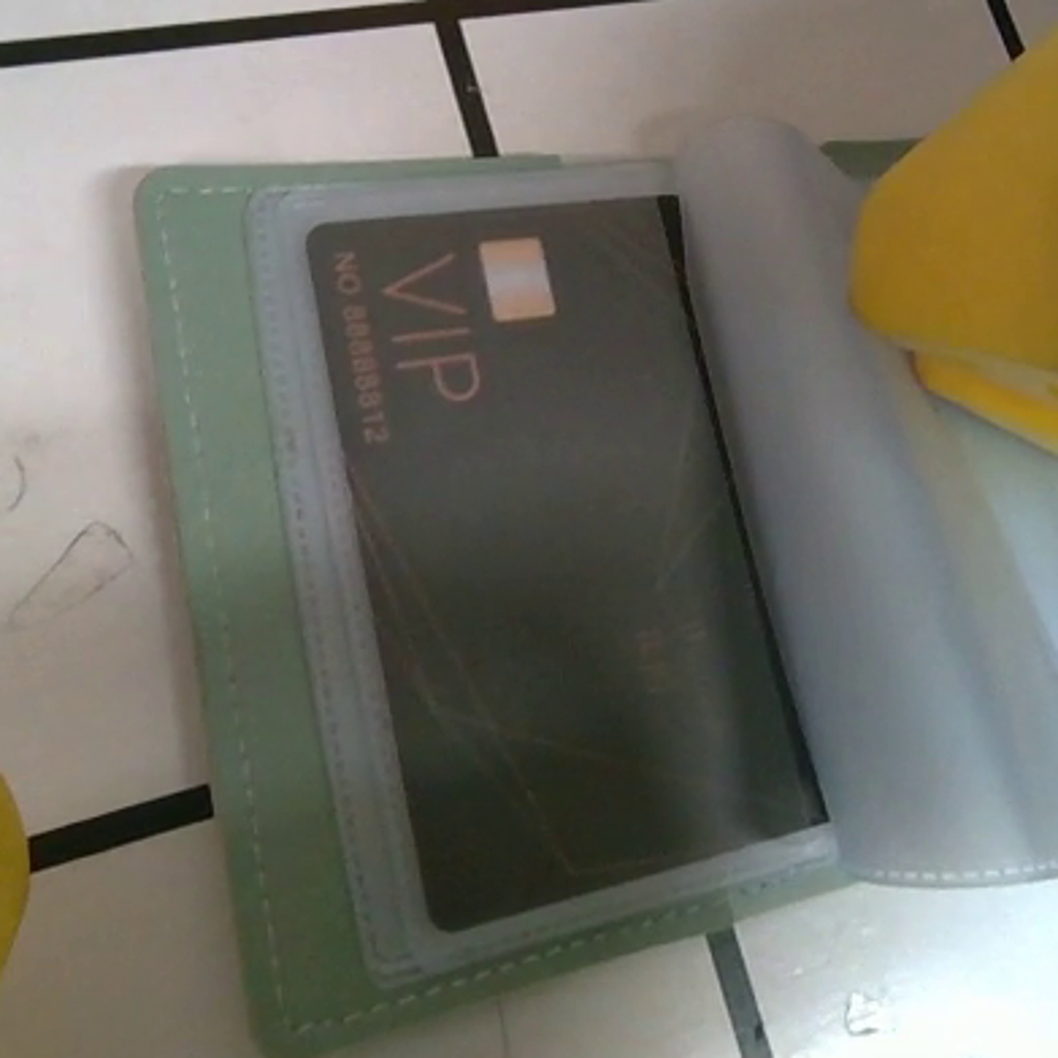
Q: I'm about to grab the dark credit card seen at [596, 729]. How wide is it? [inches]
A: 1.9 inches
Q: real length of the dark credit card seen at [596, 729]? [inches]
A: 3.3 inches
